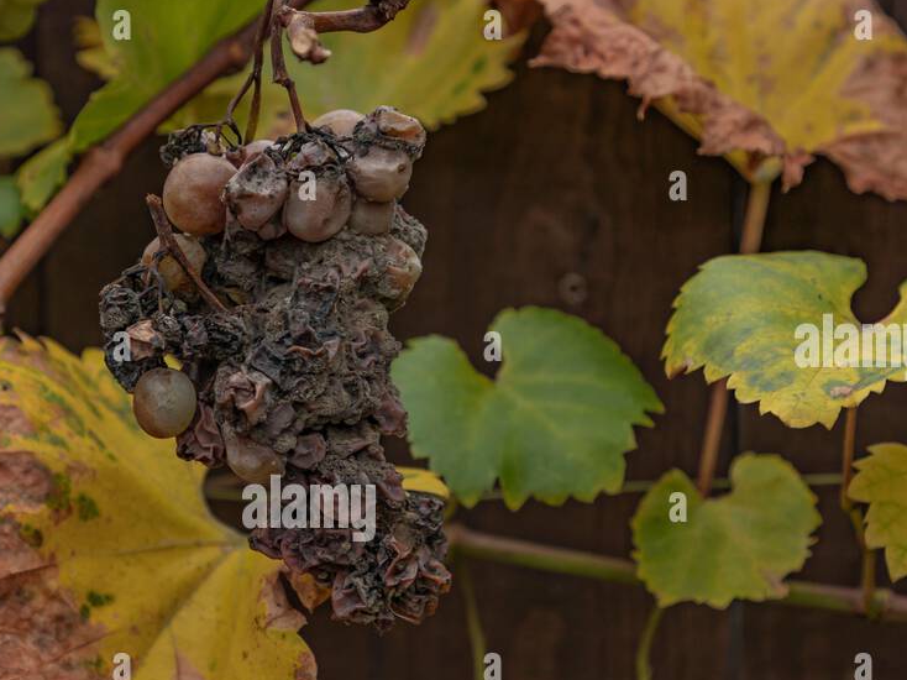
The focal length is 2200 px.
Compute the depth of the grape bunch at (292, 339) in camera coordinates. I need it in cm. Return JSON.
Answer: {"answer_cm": 49.4}
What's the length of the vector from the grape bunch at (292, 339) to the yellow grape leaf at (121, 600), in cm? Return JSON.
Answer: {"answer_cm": 10.6}
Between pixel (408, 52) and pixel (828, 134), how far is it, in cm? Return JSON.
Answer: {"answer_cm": 13.2}
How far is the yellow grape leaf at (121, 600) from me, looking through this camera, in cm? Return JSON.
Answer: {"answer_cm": 57.0}
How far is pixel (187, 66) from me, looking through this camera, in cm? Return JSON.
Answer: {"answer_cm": 63.7}
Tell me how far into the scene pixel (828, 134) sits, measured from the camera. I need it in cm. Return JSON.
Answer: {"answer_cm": 67.3}
